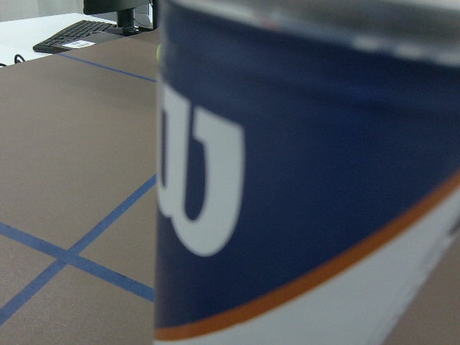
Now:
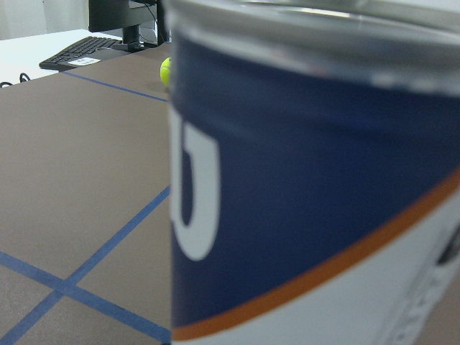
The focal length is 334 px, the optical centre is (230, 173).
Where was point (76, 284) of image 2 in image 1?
[79, 254]
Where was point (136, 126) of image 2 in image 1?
[133, 107]
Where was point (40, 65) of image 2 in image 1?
[34, 48]
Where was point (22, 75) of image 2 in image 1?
[17, 57]
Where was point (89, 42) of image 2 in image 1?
[83, 25]
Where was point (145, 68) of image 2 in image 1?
[141, 51]
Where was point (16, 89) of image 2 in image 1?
[12, 70]
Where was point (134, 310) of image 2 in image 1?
[136, 278]
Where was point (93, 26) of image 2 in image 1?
[87, 8]
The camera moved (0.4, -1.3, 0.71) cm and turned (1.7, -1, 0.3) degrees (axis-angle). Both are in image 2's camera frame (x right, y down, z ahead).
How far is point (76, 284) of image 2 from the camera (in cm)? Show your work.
In image 1: (79, 254)
Lens distortion: small
Without the rotation = (79, 254) rotated by (-1.7, 1, -0.3) degrees = (85, 265)
Parallax in y = 265 - 284 = -19 px
Pixels from centre = 265 - 173 = 92 px
Depth = (focal length * move down - pixels from centre * move ahead) / parallax = (334 * (-1.3) - 92 * 0.71) / (-19) = (-434.2 - 65.32) / (-19) = -499.52 / (-19) = 26.3 cm
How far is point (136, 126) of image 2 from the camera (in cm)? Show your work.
In image 1: (133, 107)
Lens distortion: small
Without the rotation = (133, 107) rotated by (-1.7, 1, -0.3) degrees = (139, 118)
Parallax in y = 118 - 126 = -8 px, too small to triangulate
Depth by eye: about 50.7 cm
